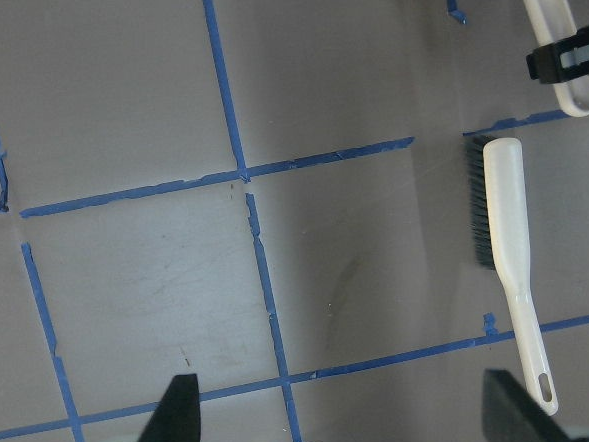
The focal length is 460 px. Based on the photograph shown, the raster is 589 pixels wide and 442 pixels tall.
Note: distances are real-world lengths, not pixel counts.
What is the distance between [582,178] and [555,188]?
32 millimetres

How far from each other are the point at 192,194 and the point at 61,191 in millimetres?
134

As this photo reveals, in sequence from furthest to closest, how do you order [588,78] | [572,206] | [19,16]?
[572,206] > [19,16] > [588,78]

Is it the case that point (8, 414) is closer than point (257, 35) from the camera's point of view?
No

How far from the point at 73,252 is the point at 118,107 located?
0.525ft

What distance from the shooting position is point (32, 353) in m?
0.510

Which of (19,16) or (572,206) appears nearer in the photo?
(19,16)

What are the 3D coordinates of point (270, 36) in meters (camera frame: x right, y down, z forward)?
(-0.024, -0.187, 0.468)

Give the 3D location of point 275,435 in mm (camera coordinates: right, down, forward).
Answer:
(-22, 248, 538)

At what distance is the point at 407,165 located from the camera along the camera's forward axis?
0.495 metres

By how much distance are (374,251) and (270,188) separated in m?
0.133

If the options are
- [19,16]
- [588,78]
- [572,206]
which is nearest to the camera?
[588,78]

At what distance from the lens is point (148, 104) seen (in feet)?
1.555

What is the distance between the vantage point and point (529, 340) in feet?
1.508

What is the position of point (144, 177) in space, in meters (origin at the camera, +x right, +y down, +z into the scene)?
(-0.156, -0.045, 0.485)

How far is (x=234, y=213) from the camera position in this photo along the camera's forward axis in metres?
0.495

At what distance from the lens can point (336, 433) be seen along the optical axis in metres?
0.541

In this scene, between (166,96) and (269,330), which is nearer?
(166,96)

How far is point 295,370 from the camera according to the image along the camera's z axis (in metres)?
0.527

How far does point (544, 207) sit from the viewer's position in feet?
1.668

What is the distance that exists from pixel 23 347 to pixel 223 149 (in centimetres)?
30.7

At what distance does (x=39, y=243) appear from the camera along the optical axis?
1.613 feet
